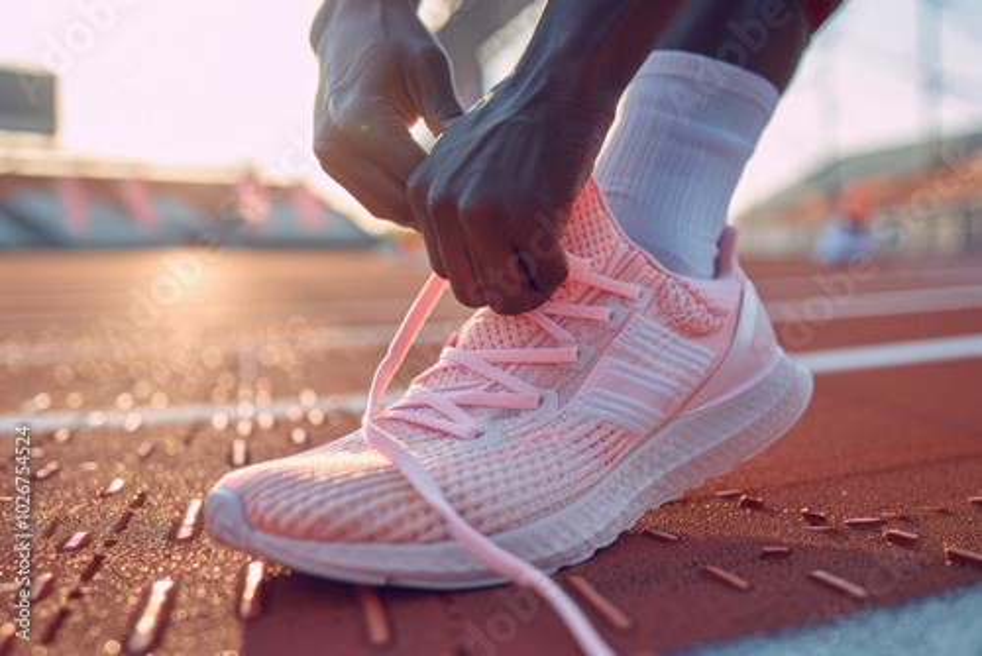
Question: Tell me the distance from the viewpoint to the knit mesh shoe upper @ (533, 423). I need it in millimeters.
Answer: 501mm.

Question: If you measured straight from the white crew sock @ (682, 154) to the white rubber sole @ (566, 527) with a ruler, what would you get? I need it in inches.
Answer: 9.2in.

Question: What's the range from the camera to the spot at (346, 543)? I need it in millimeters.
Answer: 435mm.

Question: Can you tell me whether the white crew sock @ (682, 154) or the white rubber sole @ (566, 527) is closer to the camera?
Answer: The white rubber sole.

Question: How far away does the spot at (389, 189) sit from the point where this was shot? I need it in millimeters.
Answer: 520mm.

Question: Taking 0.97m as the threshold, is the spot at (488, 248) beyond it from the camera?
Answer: No.

